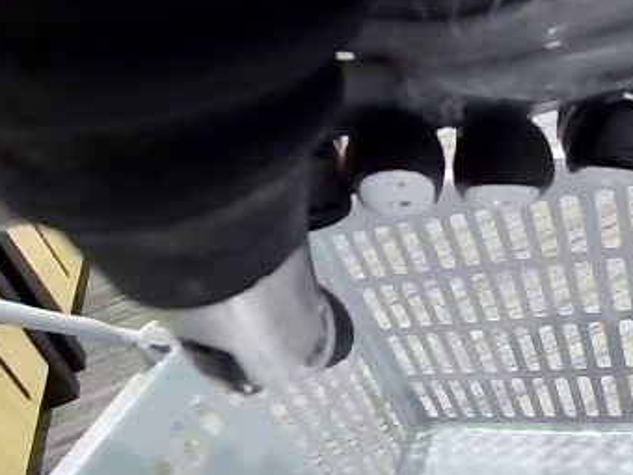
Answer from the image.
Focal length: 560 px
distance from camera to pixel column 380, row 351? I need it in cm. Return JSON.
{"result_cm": 38.5}
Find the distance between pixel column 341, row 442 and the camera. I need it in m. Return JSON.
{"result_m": 0.353}
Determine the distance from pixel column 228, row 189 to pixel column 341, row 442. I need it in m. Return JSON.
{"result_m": 0.316}
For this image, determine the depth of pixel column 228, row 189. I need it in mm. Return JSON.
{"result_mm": 66}
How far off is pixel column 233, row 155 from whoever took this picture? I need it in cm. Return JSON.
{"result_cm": 6.4}
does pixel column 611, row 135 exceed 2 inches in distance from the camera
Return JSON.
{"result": true}
